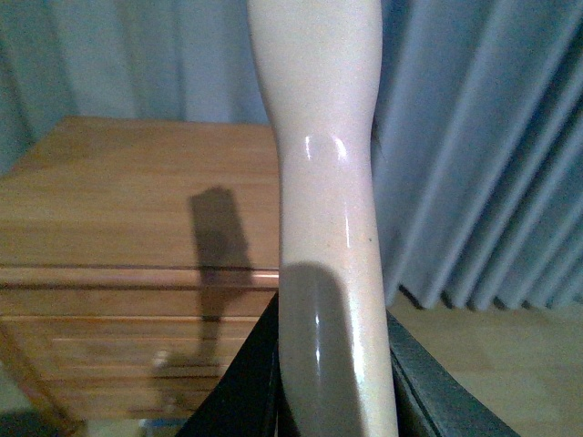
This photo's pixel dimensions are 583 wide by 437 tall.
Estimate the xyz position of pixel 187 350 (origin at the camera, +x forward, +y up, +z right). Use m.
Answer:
(0.469, -0.166, -0.136)

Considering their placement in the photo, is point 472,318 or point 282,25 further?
point 472,318

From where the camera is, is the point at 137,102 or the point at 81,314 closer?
the point at 81,314

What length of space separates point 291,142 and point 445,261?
2.839 ft

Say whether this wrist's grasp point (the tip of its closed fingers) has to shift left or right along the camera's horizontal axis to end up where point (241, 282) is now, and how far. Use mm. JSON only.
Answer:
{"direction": "left", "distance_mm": 63}

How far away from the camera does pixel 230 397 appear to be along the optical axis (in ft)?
0.206

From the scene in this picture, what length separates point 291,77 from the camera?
0.293ft

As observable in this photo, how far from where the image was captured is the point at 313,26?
0.090 metres

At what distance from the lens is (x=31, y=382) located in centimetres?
49.4

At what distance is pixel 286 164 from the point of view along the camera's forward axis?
8.6 cm

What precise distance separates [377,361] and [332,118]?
0.054 m

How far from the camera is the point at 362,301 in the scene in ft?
0.237

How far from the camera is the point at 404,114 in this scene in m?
0.660

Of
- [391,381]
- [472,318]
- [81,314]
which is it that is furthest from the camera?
[472,318]

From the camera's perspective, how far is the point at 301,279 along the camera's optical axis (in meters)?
0.074

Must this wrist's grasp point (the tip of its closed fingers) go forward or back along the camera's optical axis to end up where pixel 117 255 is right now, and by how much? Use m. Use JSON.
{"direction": "forward", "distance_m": 0.314}

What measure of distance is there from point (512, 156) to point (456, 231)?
0.192 m

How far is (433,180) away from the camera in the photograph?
2.382 feet

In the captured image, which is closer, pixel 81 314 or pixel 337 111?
pixel 337 111

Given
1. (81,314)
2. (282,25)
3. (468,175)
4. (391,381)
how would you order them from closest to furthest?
(391,381), (282,25), (81,314), (468,175)

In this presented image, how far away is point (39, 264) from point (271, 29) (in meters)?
0.416

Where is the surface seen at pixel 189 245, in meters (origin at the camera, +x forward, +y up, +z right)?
(0.431, -0.027, -0.122)

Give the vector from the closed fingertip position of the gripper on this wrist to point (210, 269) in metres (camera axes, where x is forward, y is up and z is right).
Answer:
(0.304, -0.030, -0.098)

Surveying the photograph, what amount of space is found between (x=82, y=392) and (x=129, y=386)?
2.87 inches

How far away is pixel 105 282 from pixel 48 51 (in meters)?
0.452

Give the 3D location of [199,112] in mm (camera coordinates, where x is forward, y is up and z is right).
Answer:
(693, 212, -176)

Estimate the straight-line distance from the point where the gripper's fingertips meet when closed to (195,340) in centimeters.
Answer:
39.7
